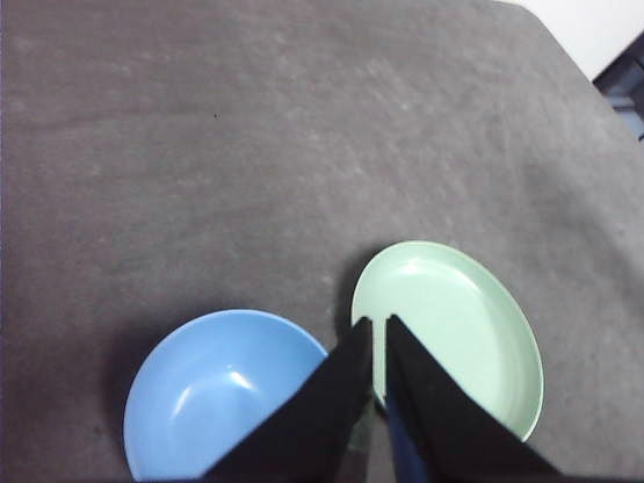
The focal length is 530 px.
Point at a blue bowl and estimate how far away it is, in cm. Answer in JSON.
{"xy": [230, 366], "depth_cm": 37.0}
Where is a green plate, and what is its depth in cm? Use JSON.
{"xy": [455, 305], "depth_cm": 52.5}
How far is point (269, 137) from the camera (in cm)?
53.9
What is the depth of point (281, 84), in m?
0.598
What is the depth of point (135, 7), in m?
0.552
